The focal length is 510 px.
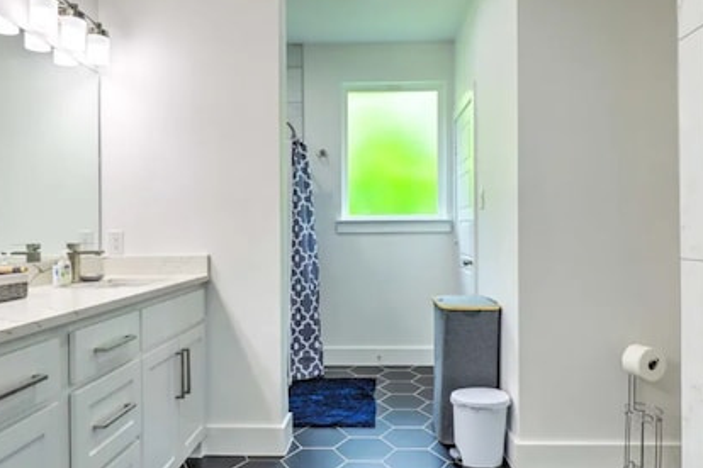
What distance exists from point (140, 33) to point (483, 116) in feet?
6.04

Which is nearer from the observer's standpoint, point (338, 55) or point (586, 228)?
point (586, 228)

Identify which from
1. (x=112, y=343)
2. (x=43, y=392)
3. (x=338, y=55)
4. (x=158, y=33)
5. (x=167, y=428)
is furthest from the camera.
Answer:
(x=338, y=55)

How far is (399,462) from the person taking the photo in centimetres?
235

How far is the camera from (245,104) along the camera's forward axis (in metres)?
2.45

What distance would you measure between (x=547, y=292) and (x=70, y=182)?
2.15m

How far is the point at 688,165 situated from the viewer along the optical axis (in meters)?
1.11

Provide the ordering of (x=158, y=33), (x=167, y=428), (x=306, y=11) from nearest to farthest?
1. (x=167, y=428)
2. (x=158, y=33)
3. (x=306, y=11)

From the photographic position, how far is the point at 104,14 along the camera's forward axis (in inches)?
98.6

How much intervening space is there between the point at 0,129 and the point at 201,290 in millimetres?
1011

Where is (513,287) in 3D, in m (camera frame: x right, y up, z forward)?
(0.73, -0.24, 2.30)

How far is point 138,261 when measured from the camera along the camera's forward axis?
2458 millimetres

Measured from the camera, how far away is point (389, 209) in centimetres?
414

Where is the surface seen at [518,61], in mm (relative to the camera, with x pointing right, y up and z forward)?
(727, 748, 2222)

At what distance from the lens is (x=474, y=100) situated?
3.11 meters

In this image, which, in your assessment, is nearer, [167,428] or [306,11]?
[167,428]

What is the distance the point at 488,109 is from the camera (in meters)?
2.78

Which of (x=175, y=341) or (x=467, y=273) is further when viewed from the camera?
(x=467, y=273)

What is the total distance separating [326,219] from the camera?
13.4 ft

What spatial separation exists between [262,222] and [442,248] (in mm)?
1955

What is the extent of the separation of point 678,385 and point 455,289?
6.08 feet

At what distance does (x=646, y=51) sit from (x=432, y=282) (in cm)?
225

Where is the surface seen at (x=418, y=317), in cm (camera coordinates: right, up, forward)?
(53, -66, 401)
